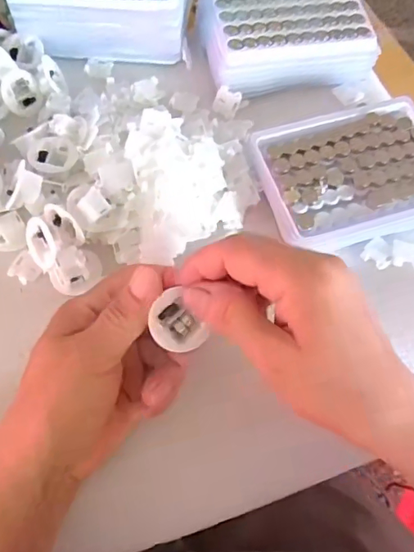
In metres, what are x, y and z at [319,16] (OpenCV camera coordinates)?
(0.090, -0.206, 0.398)

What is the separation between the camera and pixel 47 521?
0.250 m

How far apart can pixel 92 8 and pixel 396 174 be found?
0.844ft

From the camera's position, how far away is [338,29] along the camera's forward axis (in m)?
0.391

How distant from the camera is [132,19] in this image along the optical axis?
38.3 centimetres

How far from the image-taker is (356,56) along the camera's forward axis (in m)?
0.403

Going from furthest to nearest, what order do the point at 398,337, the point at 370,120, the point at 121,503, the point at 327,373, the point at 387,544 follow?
the point at 387,544, the point at 370,120, the point at 398,337, the point at 121,503, the point at 327,373

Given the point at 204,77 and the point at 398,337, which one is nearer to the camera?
the point at 398,337

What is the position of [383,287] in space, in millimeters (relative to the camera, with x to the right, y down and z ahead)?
(119, 8, 336)

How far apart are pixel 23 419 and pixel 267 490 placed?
15.0 centimetres

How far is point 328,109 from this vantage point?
41.2 cm

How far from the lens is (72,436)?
0.803 ft

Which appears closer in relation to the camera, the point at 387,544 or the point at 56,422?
the point at 56,422

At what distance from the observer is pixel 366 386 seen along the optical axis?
21.2cm

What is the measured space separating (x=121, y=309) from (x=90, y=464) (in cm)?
8.4

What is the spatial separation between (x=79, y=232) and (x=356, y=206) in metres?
0.184

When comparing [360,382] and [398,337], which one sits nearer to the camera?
[360,382]

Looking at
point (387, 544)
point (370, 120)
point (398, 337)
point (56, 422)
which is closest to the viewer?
point (56, 422)

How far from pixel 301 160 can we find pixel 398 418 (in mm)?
193

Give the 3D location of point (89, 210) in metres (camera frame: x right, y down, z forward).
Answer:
(-0.075, -0.042, 0.319)

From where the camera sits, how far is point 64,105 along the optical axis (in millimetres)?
378

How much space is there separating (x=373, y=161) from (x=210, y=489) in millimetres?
241

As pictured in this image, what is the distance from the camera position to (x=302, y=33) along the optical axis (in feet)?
1.279
